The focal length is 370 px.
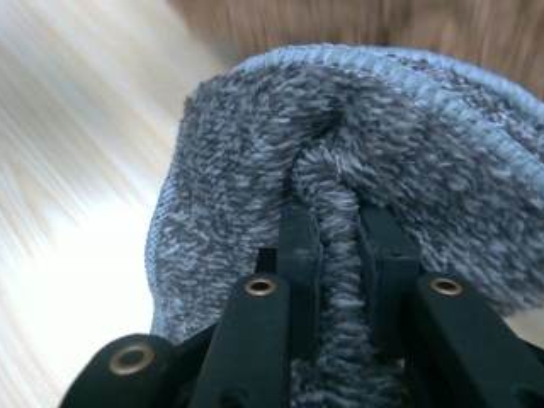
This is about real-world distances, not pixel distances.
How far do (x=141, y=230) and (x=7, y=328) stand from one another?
0.074m

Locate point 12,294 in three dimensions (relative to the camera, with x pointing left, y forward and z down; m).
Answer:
(0.122, 0.183, 0.043)

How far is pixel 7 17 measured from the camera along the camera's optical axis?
245 millimetres

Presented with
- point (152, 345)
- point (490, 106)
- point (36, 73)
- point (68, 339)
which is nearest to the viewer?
point (152, 345)

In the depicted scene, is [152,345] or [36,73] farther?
[36,73]

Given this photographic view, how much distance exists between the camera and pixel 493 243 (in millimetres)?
81

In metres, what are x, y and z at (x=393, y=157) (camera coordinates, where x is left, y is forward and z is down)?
(-0.029, 0.086, -0.011)

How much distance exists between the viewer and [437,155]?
0.082 meters

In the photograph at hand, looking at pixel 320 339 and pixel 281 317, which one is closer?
pixel 281 317

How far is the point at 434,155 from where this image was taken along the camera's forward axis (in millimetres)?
82

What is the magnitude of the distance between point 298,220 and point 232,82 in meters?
0.040

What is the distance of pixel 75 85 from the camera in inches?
8.66

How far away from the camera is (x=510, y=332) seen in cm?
5.4

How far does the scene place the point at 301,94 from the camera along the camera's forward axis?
0.090 meters

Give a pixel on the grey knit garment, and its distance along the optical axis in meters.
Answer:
(415, 179), 0.086 meters

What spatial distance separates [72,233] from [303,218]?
146 mm

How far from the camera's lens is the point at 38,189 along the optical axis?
201 mm

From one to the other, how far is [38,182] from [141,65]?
8.5 cm
